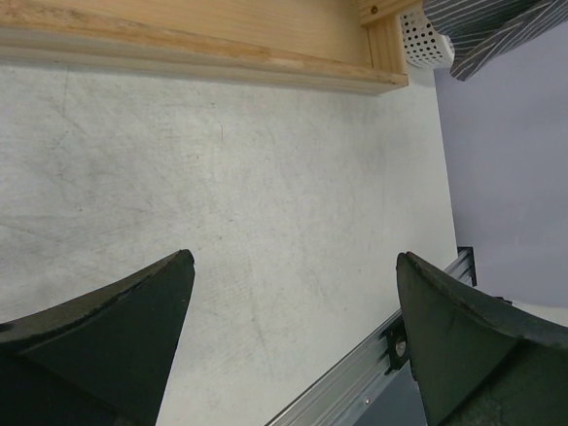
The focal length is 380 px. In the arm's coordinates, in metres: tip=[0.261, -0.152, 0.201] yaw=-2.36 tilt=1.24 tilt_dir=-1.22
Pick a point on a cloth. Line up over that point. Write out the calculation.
Cloth: at (489, 15)
Where the gripper would land: (101, 261)
Gap right in the image ≈ 0.249 m
Gap up in the image ≈ 0.237 m
Image right, in the arm's axes = (cos(yaw), sin(yaw)) = (cos(-2.36), sin(-2.36)) = (-0.710, -0.704)
Image up, in the arm's axes = (-sin(yaw), cos(yaw)) = (0.704, -0.710)
Move = gap right * image right + gap up * image up = 0.249 * (-0.710, -0.704) + 0.237 * (0.704, -0.710) = (-0.010, -0.344) m
Goal = tip + move = (0.261, -0.152) + (-0.010, -0.344) = (0.251, -0.496) m
Length of the move = sqrt((-0.010)^2 + (-0.344)^2) = 0.344 m
Lined up before the move (within 0.02 m)? 0.344 >= 0.02, so no
